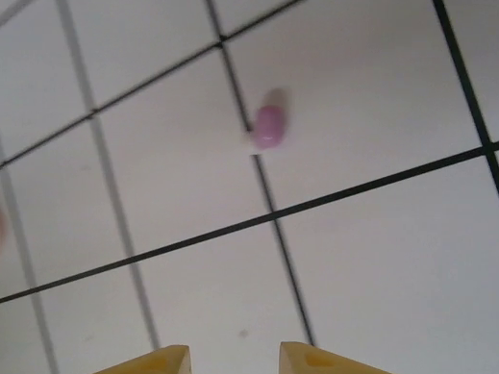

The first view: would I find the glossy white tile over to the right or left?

Right.

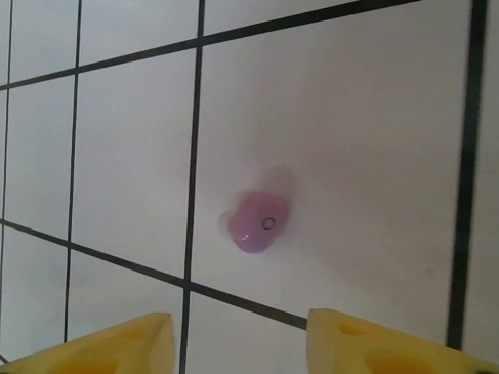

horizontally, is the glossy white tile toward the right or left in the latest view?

Left.

